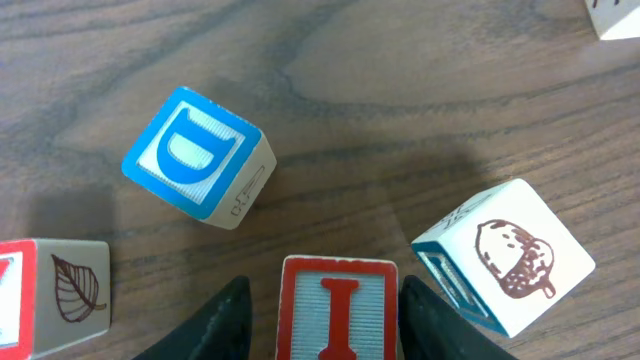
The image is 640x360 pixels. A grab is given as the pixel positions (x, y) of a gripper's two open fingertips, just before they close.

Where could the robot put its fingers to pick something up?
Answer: [[150, 251], [283, 103]]

